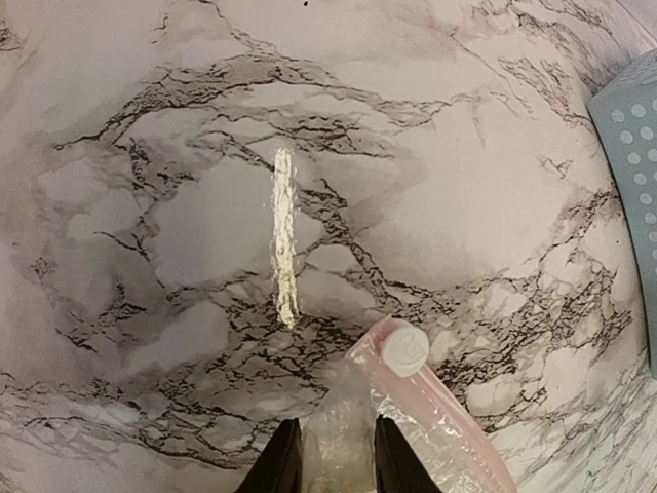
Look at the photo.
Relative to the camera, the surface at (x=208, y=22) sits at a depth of 106 mm.
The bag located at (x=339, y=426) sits 119 mm from the camera.
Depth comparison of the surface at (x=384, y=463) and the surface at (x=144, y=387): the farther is the surface at (x=144, y=387).
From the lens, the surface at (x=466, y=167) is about 142 mm away.
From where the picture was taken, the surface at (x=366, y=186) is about 127 mm away.
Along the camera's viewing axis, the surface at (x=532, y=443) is 165 mm out.
